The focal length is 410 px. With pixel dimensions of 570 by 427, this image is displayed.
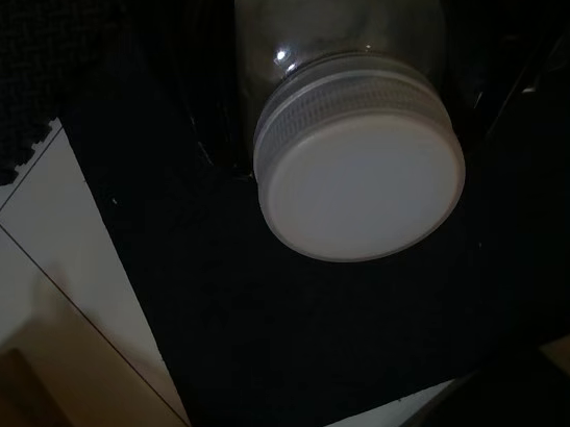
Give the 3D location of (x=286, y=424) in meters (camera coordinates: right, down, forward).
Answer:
(0.002, 0.357, 0.685)

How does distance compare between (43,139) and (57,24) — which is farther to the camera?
(43,139)

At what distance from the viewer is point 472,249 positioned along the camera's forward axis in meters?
0.616

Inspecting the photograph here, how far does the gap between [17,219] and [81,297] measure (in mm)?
199

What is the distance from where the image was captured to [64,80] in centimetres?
71.8

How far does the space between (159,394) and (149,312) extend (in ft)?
0.490

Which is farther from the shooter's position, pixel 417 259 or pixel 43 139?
pixel 43 139

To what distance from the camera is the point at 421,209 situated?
2.91 inches

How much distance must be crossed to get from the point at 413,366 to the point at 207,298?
357mm

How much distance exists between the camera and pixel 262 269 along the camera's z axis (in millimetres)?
690

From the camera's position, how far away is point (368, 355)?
0.653 m

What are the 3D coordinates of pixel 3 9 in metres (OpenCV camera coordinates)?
(-0.414, -0.300, 0.626)

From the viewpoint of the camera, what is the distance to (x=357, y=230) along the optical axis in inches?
2.81

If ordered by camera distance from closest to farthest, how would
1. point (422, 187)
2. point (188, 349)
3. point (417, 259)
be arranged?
point (422, 187), point (417, 259), point (188, 349)

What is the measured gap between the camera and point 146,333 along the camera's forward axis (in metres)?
0.747

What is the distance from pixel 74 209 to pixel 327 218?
2.650 feet

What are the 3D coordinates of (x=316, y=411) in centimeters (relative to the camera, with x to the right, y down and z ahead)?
(5.2, 33.0, 67.4)

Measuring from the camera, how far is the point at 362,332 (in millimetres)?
655

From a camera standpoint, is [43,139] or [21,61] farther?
[43,139]

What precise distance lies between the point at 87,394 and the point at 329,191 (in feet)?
2.887

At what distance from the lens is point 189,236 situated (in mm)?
720

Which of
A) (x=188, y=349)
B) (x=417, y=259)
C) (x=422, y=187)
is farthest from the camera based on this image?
(x=188, y=349)

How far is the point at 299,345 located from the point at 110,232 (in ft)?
1.292
